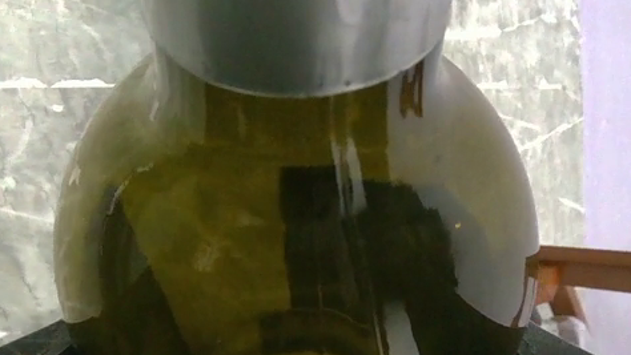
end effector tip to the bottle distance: 3.1 inches
